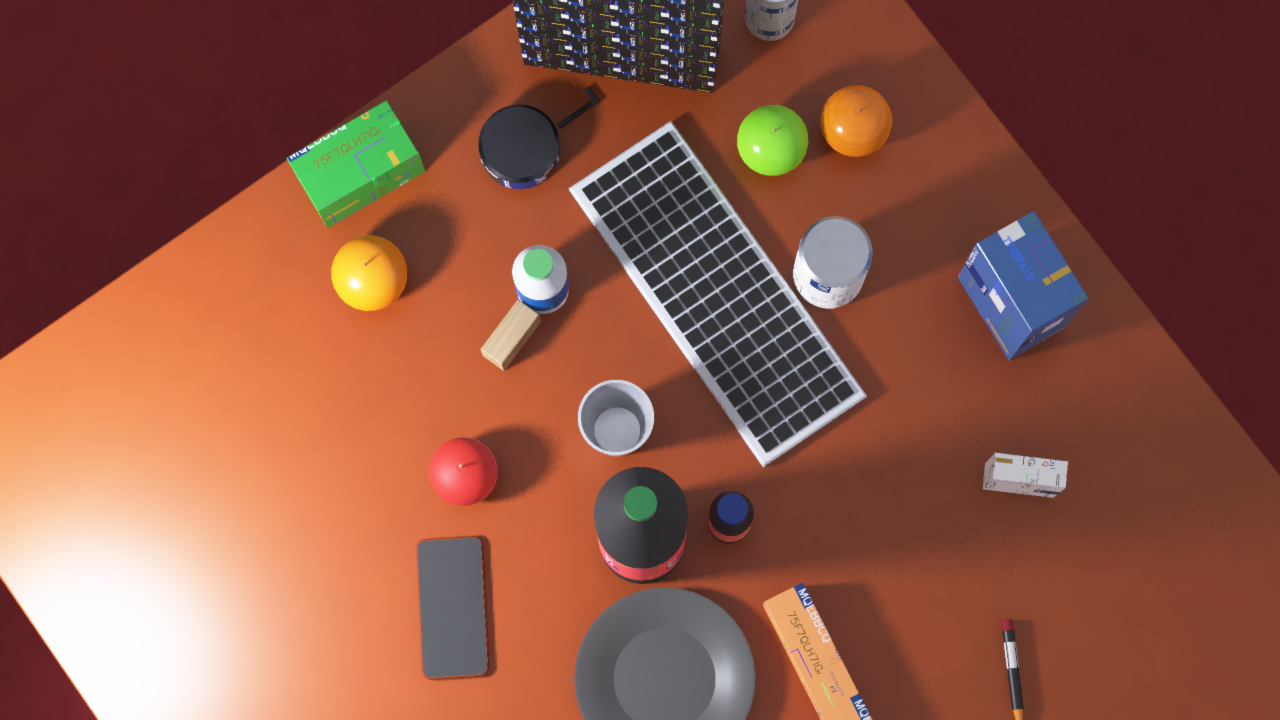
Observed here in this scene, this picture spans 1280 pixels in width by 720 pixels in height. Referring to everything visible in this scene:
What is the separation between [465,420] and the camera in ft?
8.30

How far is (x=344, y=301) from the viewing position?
2.52 meters

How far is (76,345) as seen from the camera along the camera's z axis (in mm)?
2546

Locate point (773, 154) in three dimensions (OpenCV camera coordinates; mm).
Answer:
(138, -212, 2515)

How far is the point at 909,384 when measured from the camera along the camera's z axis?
2.53 metres

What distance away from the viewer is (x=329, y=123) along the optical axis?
11.383ft

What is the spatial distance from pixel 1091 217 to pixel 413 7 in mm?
1012

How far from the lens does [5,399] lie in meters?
2.54

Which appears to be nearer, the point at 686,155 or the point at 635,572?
the point at 635,572

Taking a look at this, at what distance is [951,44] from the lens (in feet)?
11.44

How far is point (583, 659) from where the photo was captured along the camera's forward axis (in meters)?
2.46

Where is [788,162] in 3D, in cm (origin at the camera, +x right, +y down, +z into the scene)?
(15.4, -20.5, 252.5)

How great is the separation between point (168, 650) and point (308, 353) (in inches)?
13.27

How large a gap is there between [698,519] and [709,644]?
5.09 inches

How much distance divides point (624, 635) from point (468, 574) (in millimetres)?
171

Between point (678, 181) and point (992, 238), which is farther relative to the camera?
point (678, 181)

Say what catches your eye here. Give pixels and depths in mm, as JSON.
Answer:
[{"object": "marker", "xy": [1012, 668], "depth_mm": 2466}, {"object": "box", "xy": [1025, 475], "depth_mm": 2435}]
